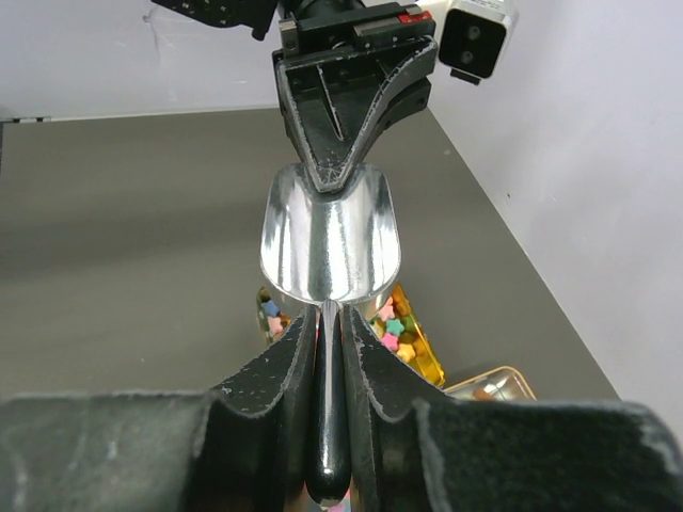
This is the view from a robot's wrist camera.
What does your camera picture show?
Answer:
It shows a shiny metal scoop held in black gripper fingers above a container of colourful star-shaped pieces, with a second black gripper at the far end of the scoop.
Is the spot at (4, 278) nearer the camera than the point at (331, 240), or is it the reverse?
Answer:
The point at (331, 240).
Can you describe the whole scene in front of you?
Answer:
My gripper is holding a shiny metal scoop over a grey surface with pale walls behind and beside it. Beneath the scoop is a yellowish container of colourful star-shaped pieces, with another shiny, gold-rimmed container partly visible next to it. Another black gripper and a white device with a dark front panel can be seen at the top.
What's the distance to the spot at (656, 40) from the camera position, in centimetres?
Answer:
44.4 cm.
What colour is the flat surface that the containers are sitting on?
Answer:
The surface is grey.
